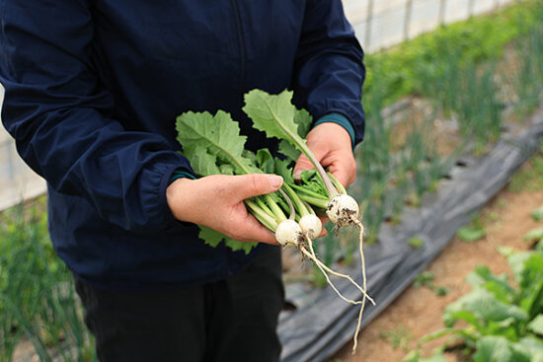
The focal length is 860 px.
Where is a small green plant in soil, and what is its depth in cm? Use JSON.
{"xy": [429, 283], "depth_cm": 194.6}
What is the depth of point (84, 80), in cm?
94.5
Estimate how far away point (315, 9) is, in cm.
110.3
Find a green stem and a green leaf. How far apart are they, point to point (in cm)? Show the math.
Green stem: at (308, 191), depth ≈ 99.3 cm
Green leaf: at (485, 308), depth ≈ 154.6 cm
Offset across the image ≈ 40.5 cm
Depth offset = 154.6 - 99.3 = 55.3 cm
Distance = sqrt(offset across the image^2 + depth offset^2) = sqrt(40.5^2 + 55.3^2) = 68.5 cm
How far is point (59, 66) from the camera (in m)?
0.918
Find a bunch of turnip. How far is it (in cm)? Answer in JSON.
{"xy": [293, 196], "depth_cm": 99.1}
